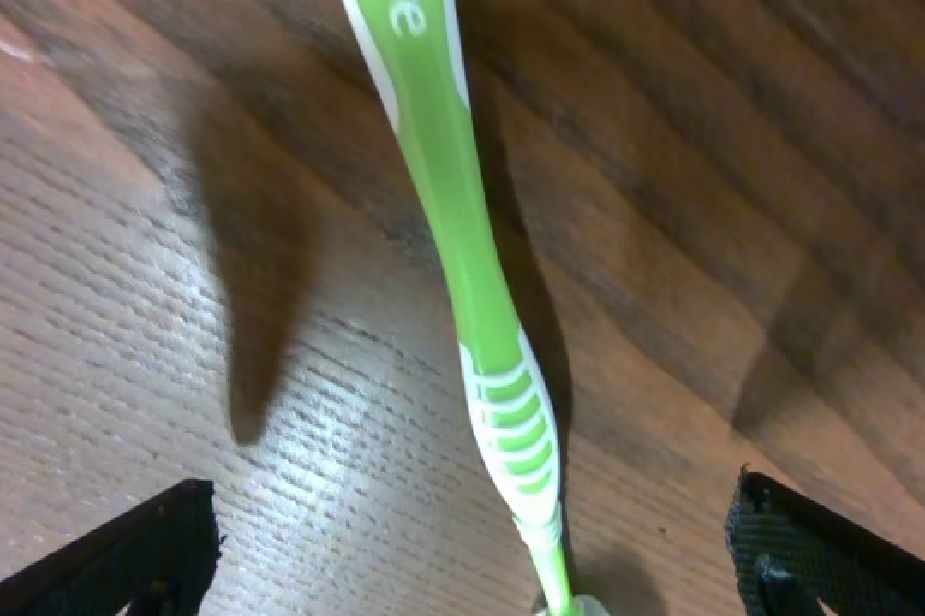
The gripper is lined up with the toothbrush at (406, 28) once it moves 0.6 cm left and 7.3 cm up.
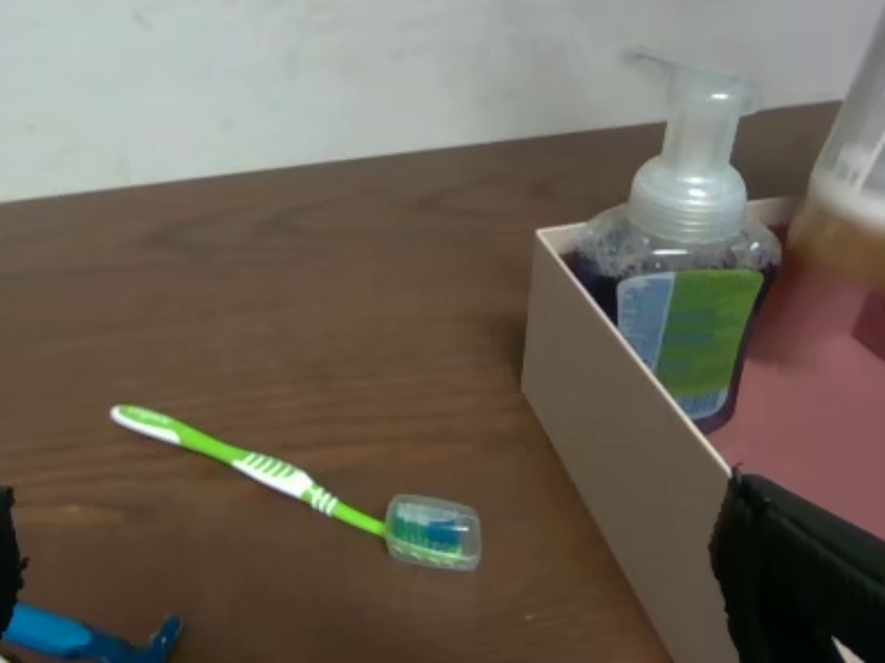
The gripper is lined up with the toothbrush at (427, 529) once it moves 3.0 cm right and 14.2 cm down.
